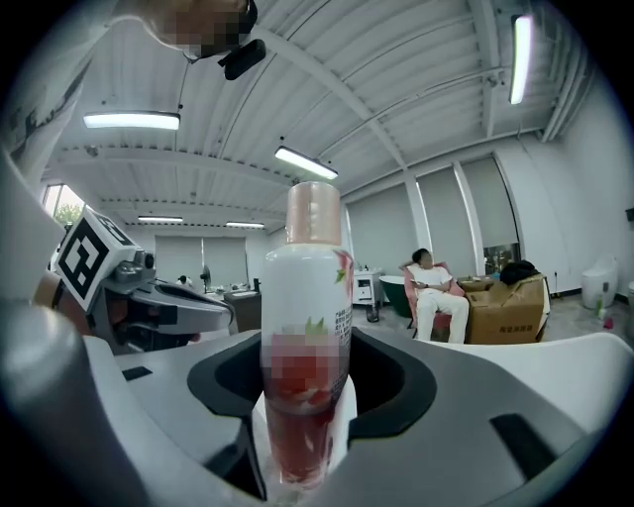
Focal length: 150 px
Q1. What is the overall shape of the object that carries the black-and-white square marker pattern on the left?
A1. A cube

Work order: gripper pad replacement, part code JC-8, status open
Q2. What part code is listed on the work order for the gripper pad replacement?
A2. The part code listed is JC-8.

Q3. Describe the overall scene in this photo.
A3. A wide fisheye view shows a bright room with a white ribbed ceiling, long ceiling lights and covered windows. A bottle with a pinkish cap stands upright in the foreground between the dark-edged parts of a grey gripper. Behind it, a person in white clothes sits in a chair beside a cardboard box.

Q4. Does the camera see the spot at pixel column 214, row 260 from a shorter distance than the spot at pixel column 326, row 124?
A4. no

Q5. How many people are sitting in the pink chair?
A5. One person is sitting in the pink chair.

